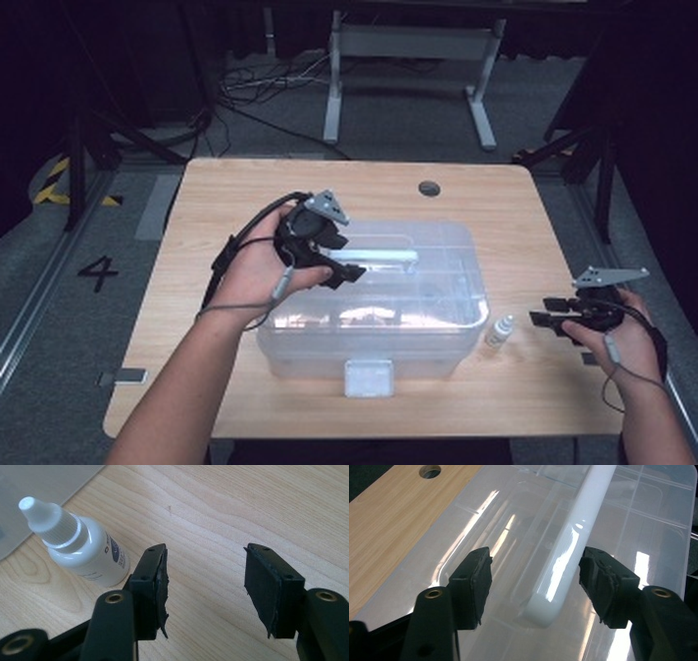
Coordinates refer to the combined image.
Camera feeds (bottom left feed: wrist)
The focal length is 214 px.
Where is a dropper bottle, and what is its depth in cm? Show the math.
Location: (81, 547)
Edges: (59, 564), (83, 517)
Size in pixels = √((83 - 59)² + (564 - 517)²) = 53 px
Actual size ≈ 2.8 cm
Distance = focal length × actual size / size in pixels = 214 × 2.8 / 53 = 11.3 cm
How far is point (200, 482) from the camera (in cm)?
18.7
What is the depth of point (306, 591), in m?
0.069
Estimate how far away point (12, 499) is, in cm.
19.2
